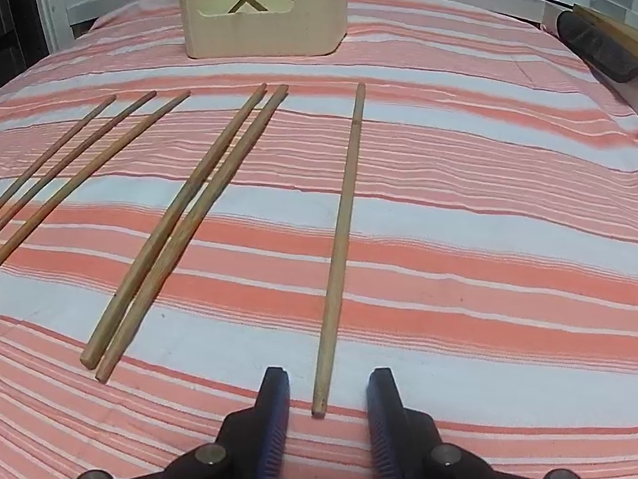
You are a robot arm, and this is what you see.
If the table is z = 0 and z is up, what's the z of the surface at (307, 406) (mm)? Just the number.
0
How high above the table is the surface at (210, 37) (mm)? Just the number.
21
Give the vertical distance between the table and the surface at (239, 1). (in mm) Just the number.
57
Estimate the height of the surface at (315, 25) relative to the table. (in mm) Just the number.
28
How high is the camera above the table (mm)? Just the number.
120
